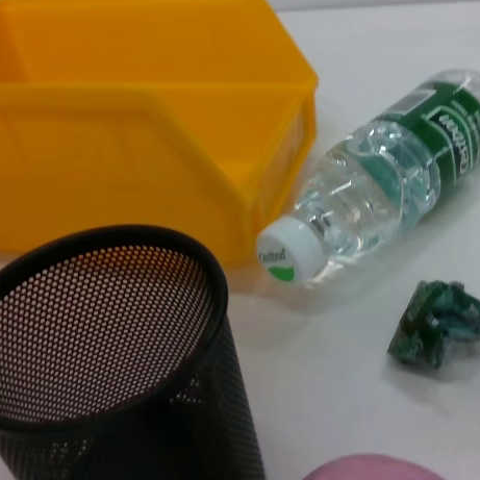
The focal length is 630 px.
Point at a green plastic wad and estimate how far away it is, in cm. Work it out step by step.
Location: (436, 321)
Endpoints: (387, 351), (475, 297)
Apparent span = √((475 - 387)² + (351 - 297)²) = 103 px
Physical span ≈ 4.4 cm
Distance = focal length × physical span / apparent span = 630 × 4.4 / 103 = 26.9 cm
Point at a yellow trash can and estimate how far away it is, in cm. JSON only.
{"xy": [111, 136], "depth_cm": 29.9}
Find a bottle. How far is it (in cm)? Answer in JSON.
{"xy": [392, 188], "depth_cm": 31.9}
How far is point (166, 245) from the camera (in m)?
0.214
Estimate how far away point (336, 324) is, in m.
0.308
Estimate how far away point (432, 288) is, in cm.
27.0
